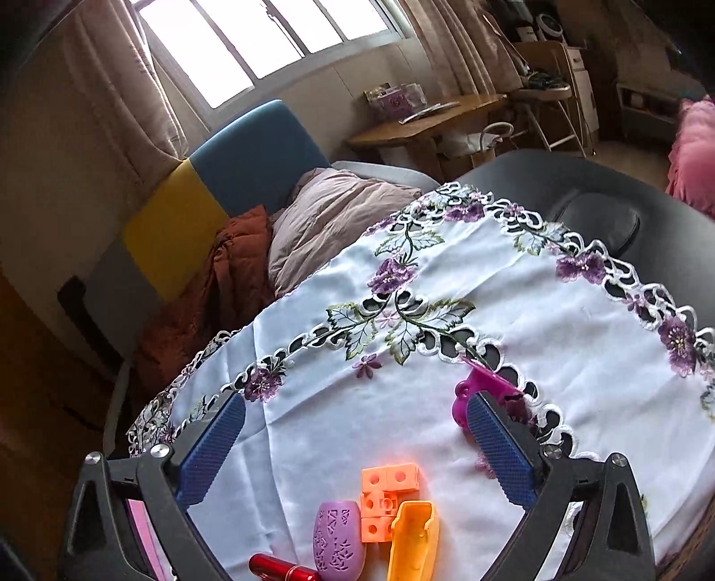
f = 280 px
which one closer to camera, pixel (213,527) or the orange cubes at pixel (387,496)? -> The orange cubes at pixel (387,496)
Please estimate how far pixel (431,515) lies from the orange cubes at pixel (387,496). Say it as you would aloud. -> Four centimetres
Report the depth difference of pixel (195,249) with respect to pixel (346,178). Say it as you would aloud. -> Nineteen centimetres
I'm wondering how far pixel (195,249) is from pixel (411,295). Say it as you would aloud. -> Eighty centimetres
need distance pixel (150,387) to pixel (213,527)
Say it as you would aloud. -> Fifty-nine centimetres
